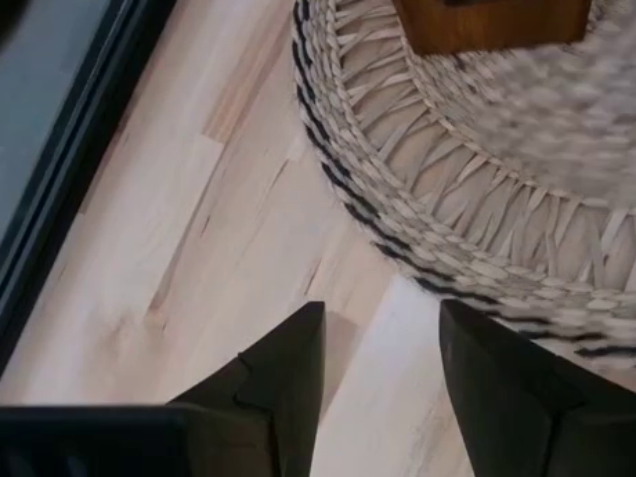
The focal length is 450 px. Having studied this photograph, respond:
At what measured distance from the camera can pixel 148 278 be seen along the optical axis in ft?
0.94

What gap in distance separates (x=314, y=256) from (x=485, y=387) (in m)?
0.17

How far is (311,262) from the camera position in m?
0.24

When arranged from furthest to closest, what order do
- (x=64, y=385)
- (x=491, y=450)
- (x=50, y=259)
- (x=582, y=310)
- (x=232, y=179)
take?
(x=50, y=259) > (x=64, y=385) > (x=232, y=179) > (x=582, y=310) > (x=491, y=450)

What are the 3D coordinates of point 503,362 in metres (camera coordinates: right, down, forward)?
(0.030, 0.020, 0.070)

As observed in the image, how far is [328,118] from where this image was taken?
0.805 ft

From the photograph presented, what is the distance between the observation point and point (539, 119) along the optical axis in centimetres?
19.9

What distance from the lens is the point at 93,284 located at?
12.06 inches

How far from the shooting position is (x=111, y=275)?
30.0 centimetres

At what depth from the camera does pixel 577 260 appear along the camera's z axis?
18.3cm

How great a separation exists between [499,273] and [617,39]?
0.12 m

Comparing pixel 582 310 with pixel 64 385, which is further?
pixel 64 385

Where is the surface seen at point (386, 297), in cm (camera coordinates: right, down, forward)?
(3.4, 2.9, 21.9)

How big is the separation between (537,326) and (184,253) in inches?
7.87

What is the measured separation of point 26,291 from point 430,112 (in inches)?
11.60

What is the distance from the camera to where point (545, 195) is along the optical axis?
0.635 ft

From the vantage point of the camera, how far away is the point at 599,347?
0.17 m

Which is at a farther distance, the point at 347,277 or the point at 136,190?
the point at 136,190

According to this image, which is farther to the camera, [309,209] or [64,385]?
[64,385]

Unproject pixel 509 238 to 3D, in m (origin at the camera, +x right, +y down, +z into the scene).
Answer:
(0.086, 0.000, 0.196)

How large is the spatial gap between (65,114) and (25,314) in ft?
0.47

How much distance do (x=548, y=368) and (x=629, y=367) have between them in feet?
0.46

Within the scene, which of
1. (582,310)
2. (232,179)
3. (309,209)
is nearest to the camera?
(582,310)
